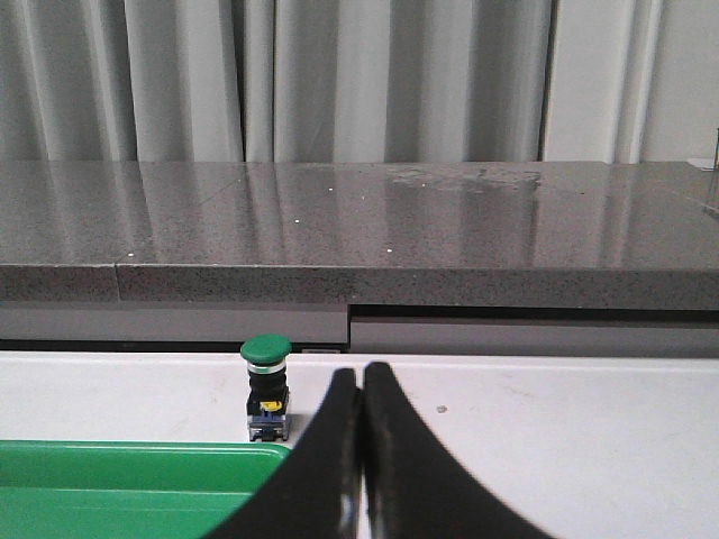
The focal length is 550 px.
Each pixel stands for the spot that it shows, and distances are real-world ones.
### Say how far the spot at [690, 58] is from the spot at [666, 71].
Approximately 4.4 centimeters.

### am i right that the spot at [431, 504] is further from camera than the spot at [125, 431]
No.

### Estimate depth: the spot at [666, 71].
Approximately 102.4 centimeters.

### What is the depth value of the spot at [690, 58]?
Approximately 101.6 centimeters.

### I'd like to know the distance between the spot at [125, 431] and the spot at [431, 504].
Approximately 44.7 centimeters.

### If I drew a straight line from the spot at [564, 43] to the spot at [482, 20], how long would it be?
Approximately 15.6 centimeters.

